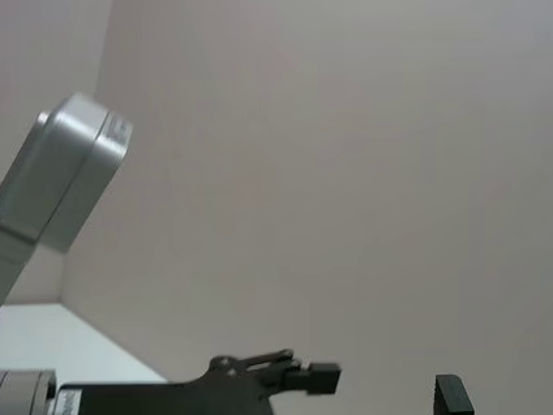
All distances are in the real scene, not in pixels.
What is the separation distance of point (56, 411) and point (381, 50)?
0.410m

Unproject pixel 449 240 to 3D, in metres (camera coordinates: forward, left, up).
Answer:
(0.426, -0.147, -0.028)

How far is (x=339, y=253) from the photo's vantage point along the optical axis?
50.4 cm

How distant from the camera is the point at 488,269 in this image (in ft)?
1.312

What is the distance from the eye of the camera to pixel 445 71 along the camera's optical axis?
17.49 inches

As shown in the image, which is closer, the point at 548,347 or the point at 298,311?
the point at 548,347

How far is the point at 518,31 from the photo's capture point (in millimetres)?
403

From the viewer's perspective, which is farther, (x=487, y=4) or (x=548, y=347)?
(x=487, y=4)

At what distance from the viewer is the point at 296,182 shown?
1.813ft

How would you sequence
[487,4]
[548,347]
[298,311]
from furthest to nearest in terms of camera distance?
[298,311] → [487,4] → [548,347]

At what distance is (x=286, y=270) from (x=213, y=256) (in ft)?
0.398

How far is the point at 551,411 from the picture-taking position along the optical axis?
0.356 meters

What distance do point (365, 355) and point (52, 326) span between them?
51.3 cm

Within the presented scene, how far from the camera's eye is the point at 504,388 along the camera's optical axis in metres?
0.381

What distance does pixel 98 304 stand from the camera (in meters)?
0.807

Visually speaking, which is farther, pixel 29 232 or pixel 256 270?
pixel 256 270

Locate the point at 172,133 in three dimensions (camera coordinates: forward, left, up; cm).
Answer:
(70.6, 13.7, 9.7)

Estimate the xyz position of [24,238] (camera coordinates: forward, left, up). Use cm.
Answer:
(16.7, 7.9, -1.0)

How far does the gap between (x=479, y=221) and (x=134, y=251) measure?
1.649ft

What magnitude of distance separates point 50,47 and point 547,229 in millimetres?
697

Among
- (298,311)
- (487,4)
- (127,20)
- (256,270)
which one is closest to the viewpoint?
(487,4)

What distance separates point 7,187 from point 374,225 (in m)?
0.362

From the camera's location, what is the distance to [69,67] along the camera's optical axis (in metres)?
0.791
